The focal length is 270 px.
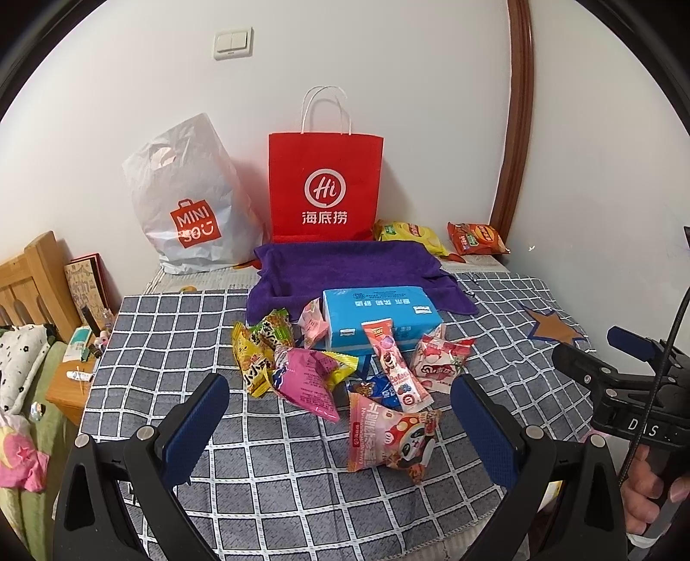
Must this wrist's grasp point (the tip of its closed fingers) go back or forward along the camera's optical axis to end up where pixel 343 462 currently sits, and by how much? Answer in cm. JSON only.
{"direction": "forward", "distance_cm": 10.4}

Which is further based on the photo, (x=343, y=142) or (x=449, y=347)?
(x=343, y=142)

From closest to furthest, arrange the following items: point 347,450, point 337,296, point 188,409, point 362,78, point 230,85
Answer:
point 188,409
point 347,450
point 337,296
point 230,85
point 362,78

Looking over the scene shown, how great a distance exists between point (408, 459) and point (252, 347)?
211 millimetres

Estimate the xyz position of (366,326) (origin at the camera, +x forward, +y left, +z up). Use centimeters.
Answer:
(32.6, -3.3, -3.3)

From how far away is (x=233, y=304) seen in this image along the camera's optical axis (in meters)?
0.421

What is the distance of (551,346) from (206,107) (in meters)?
0.862

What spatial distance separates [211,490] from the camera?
189 millimetres

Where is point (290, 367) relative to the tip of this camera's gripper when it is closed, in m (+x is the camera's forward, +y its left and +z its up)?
(0.127, 0.050, -0.033)

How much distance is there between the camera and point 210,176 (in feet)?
1.303

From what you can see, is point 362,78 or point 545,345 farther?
point 362,78

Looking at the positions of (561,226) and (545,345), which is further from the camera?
(561,226)

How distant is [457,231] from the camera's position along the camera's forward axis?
691 mm

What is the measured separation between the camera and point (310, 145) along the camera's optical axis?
45.2cm

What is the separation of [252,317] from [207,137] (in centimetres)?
32.8

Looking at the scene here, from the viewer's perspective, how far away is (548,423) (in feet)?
0.827

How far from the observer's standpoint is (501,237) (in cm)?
76.5

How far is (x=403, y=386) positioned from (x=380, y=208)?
1.712 ft

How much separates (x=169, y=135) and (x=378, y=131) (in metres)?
0.470

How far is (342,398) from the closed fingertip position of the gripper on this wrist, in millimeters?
188

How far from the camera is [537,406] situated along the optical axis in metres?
0.277

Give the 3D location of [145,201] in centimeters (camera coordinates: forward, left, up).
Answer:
(39.0, 38.3, 19.3)

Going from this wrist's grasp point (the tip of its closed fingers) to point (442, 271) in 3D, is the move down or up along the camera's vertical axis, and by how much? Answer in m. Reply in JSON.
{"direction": "up", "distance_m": 0.090}

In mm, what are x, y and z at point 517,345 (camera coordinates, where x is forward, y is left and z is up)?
(375, -301, -77)

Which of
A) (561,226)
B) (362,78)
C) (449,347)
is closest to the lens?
(449,347)

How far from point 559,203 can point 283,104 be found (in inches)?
29.59

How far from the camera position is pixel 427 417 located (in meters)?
0.229
